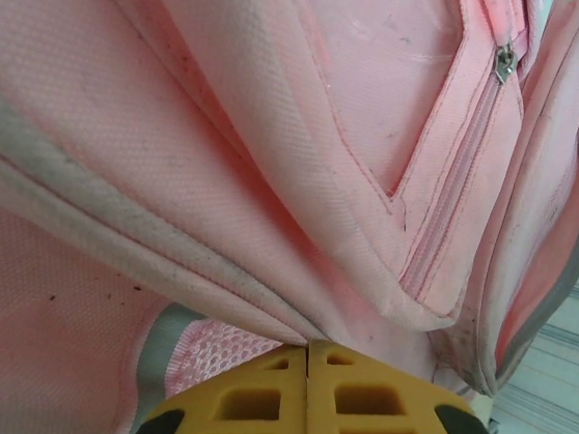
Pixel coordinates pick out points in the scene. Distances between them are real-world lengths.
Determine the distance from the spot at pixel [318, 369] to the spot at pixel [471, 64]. About 129 mm.
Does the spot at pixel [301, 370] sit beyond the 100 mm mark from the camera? No.
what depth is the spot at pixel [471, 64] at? About 148 mm.
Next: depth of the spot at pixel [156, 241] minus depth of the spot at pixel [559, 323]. About -539 mm.
